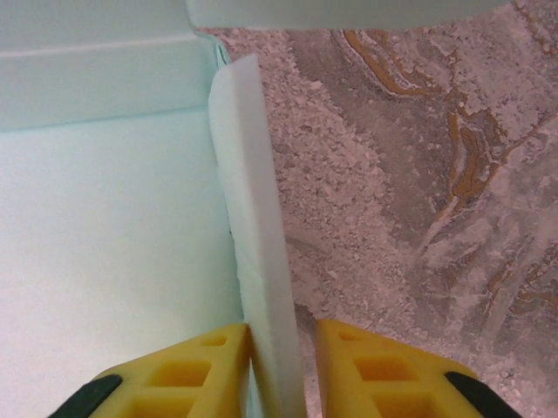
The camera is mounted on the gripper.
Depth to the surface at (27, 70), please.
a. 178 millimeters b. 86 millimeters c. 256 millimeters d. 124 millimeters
b
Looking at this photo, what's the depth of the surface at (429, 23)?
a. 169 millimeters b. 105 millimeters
b
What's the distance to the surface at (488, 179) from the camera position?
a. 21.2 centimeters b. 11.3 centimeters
b
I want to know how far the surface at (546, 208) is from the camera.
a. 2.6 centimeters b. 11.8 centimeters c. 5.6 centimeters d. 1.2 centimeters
b
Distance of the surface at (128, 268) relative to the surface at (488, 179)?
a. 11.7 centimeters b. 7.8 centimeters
a
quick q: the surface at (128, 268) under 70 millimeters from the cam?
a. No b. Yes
a
